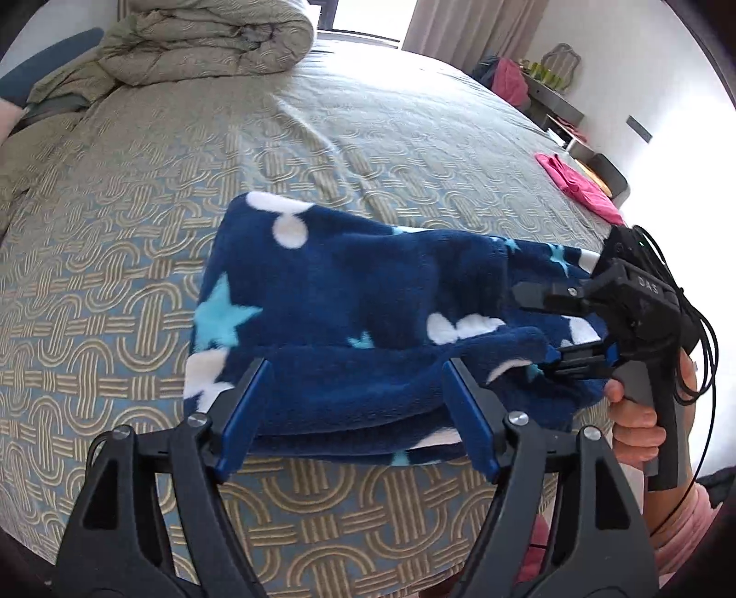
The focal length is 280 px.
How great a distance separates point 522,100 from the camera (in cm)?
160.2

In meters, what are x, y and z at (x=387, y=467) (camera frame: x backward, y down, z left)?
(-0.183, 0.130, -0.023)

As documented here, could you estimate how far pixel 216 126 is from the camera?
0.387 metres

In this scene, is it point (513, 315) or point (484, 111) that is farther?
point (484, 111)

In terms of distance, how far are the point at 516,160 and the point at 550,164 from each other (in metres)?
0.144

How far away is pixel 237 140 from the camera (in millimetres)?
370

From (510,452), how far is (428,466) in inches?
5.93

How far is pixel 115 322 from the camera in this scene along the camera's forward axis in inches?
7.57

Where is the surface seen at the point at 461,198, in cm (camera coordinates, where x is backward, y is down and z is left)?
(-39.2, -14.3, -15.8)

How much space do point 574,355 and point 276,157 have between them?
42.3 cm

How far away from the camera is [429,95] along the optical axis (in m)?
0.672

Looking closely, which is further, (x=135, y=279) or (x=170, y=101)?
(x=170, y=101)

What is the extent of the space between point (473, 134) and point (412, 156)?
27.2 cm

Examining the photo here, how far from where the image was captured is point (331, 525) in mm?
151

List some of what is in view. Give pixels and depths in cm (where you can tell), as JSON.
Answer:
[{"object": "folded blue pants", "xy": [349, 294]}, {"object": "patterned bedspread", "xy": [137, 229], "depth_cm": 25.1}]

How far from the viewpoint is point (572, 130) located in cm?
142.7

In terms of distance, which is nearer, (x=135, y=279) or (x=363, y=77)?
(x=135, y=279)

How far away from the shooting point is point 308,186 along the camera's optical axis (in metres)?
0.334
